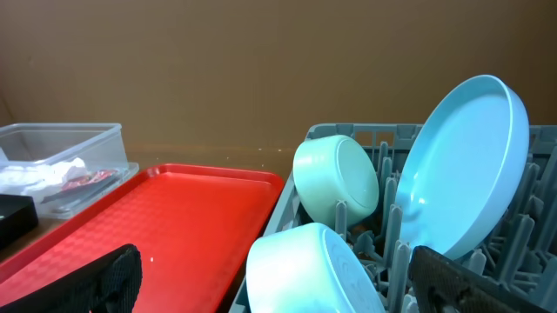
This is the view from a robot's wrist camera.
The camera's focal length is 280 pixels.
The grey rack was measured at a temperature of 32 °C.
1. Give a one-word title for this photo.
Dishes
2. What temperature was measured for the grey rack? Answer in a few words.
32 °C
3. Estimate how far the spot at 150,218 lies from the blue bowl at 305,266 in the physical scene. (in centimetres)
Around 34.9 centimetres.
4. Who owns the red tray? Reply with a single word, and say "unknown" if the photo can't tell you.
Unknown
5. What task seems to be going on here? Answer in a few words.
Loading or unloading a rack
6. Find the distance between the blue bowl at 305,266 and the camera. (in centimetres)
Around 16.7 centimetres.
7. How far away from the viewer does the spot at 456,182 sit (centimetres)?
Around 27.9 centimetres.
